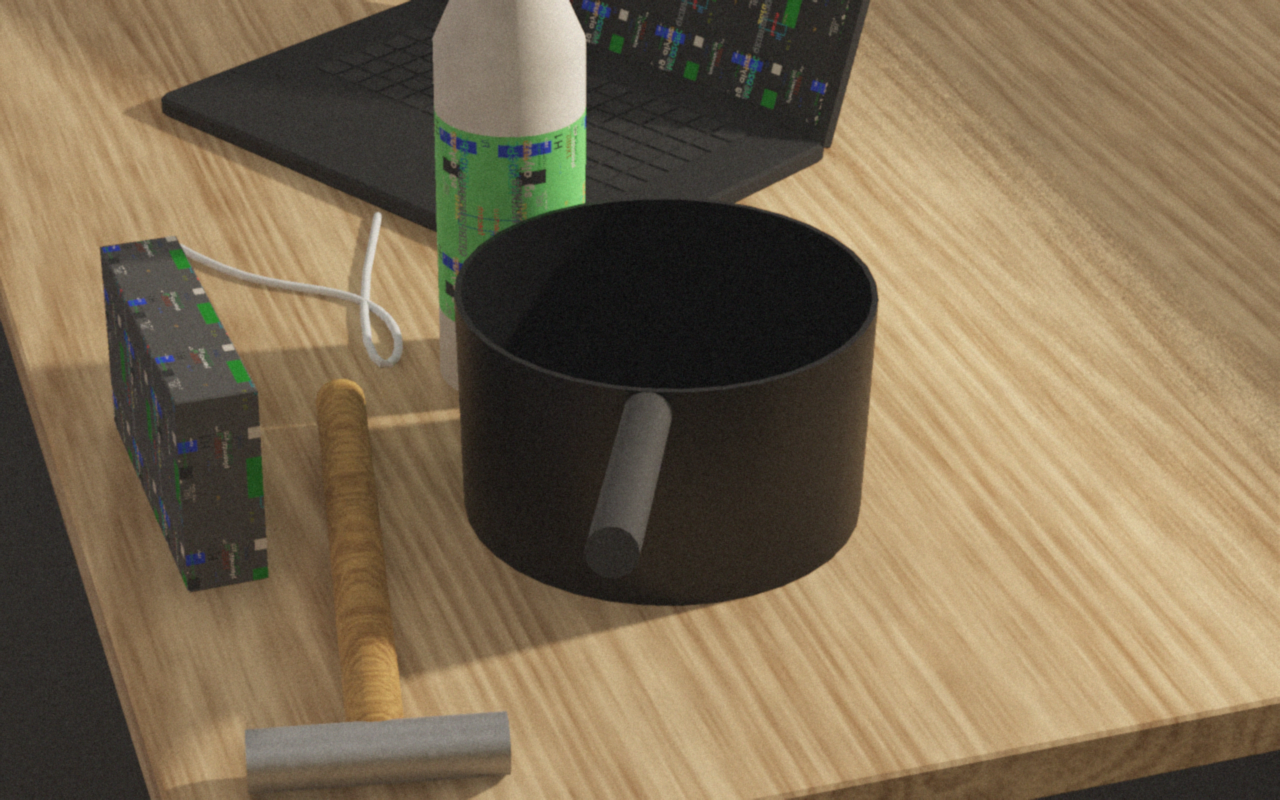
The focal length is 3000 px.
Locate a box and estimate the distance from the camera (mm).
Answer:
[185,413], 1344 mm

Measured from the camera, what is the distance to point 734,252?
1504mm

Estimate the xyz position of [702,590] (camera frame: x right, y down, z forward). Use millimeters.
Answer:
(29, 88, 1383)

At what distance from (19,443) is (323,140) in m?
1.328

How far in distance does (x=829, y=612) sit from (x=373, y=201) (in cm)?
48.7

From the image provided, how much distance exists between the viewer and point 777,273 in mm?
1496

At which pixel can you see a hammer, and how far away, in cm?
(367, 651), 130.5 cm

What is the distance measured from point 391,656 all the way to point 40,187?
1.865 feet

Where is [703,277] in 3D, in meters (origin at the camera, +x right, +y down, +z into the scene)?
(0.032, -0.062, 1.515)

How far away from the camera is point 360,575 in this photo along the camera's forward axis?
53.47 inches

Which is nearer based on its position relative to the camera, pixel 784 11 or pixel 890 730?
pixel 890 730

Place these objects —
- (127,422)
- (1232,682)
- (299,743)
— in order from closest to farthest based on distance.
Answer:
1. (299,743)
2. (1232,682)
3. (127,422)

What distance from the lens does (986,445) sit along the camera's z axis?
1.518 metres

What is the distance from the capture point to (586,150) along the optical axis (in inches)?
70.57

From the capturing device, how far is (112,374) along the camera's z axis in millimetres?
1503

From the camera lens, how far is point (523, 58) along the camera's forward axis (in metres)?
1.459

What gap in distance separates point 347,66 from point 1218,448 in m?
0.653

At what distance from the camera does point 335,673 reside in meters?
1.335

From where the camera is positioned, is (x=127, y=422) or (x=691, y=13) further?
(x=691, y=13)
